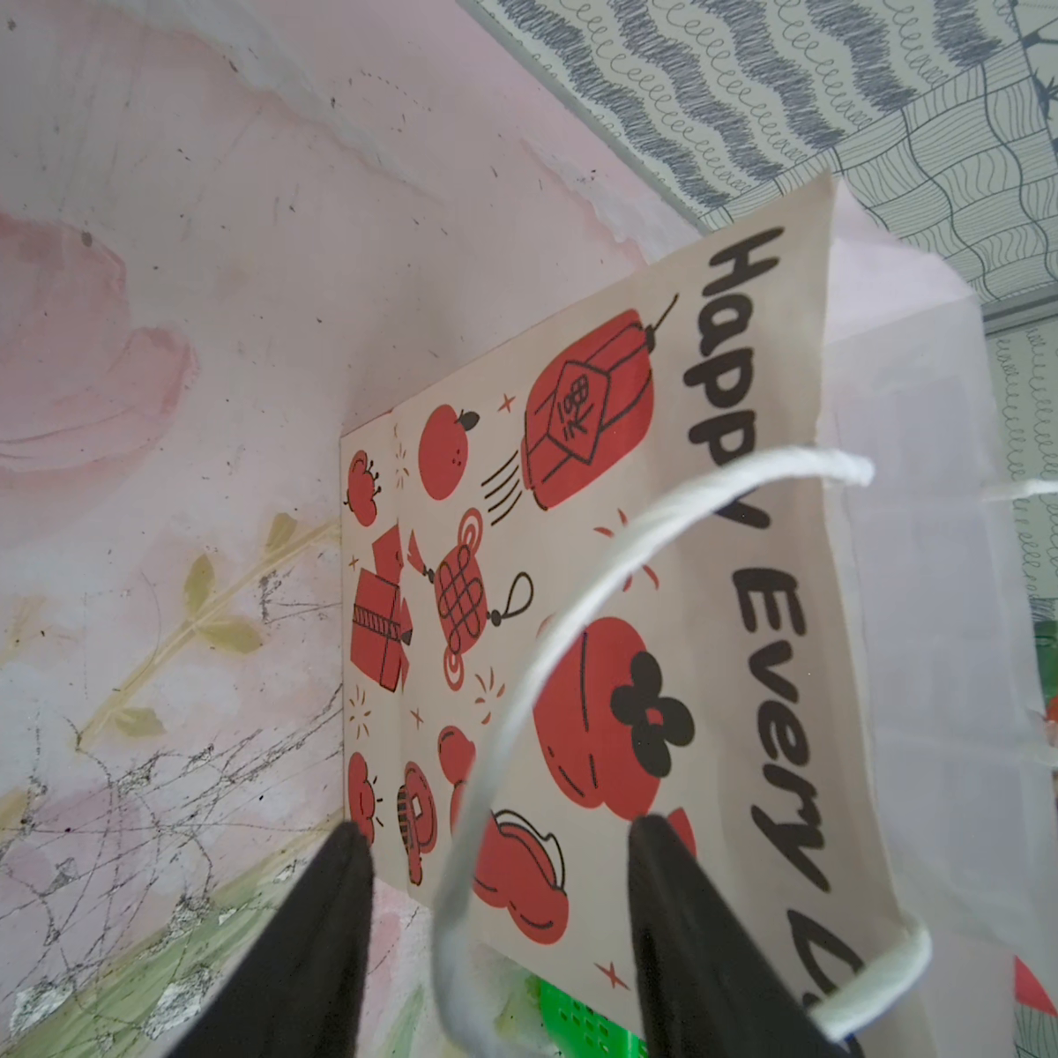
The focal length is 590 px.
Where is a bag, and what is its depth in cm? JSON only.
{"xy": [796, 681], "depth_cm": 12.2}
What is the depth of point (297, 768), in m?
0.297
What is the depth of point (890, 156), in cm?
56.6
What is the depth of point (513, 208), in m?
0.448
